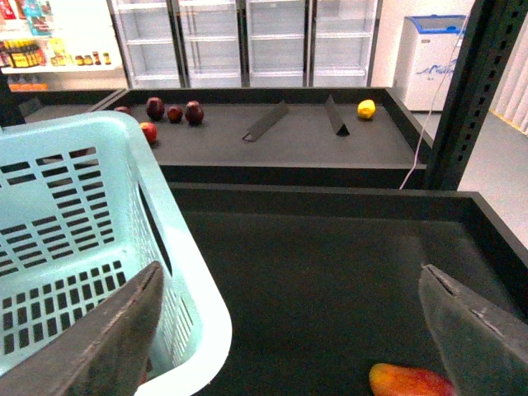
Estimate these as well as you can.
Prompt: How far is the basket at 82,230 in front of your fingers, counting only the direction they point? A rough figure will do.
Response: 26 cm

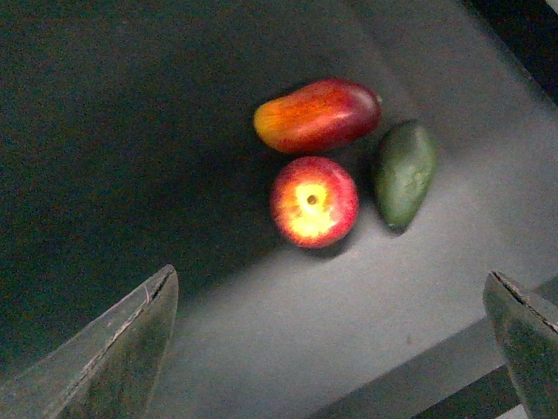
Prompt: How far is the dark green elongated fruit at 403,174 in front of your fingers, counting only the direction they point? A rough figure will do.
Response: 21 cm

